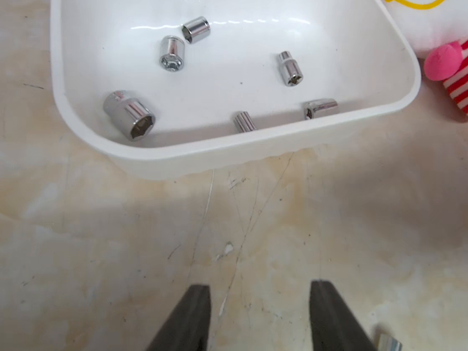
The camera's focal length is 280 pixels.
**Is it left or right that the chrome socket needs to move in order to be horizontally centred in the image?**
right

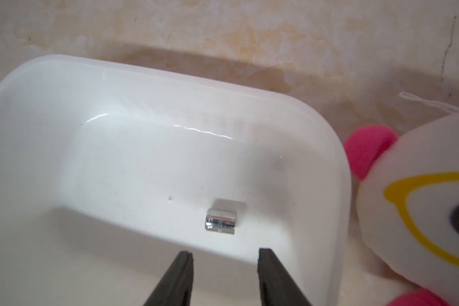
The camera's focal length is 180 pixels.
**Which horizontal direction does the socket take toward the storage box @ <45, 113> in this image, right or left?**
left

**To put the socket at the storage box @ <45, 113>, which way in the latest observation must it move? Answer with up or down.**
up

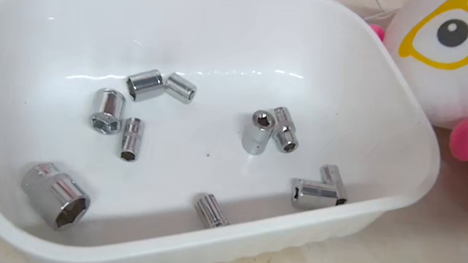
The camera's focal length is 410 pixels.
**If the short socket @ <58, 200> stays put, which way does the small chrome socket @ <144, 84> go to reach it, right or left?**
left

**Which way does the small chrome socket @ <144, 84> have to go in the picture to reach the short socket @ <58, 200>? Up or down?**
down

